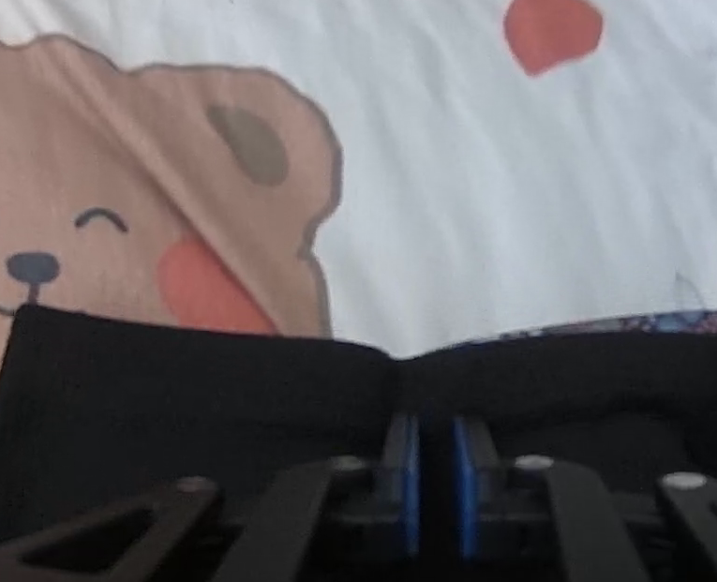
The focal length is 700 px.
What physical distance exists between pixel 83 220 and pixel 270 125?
2.83 inches

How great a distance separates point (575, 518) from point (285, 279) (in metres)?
0.130

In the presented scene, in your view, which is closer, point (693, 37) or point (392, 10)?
point (392, 10)

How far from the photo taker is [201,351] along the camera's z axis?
0.156 metres

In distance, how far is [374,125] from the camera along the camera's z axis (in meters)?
0.239

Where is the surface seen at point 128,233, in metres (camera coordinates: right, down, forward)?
(-0.068, -0.016, 0.194)

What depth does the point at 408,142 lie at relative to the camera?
9.36 inches

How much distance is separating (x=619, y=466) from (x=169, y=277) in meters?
0.131

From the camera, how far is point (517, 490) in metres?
0.100

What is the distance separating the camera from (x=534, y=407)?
15.8 cm

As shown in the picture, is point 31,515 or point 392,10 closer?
point 31,515

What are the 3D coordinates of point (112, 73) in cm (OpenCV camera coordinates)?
(-8.7, -7.5, 22.1)

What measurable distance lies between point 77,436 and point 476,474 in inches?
3.62

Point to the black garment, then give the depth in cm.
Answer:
(172, 409), 15.1 cm

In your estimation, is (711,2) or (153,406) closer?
(153,406)

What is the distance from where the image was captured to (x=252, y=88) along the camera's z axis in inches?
9.22

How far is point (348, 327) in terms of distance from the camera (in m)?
0.195

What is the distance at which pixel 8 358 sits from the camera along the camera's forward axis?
0.148 m
